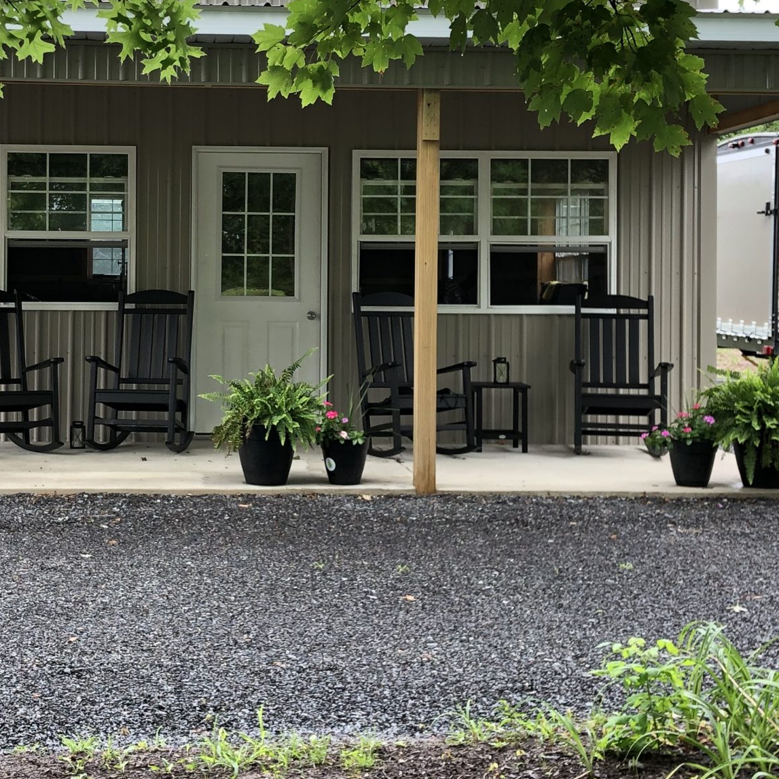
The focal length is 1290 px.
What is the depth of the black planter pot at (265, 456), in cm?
692.6
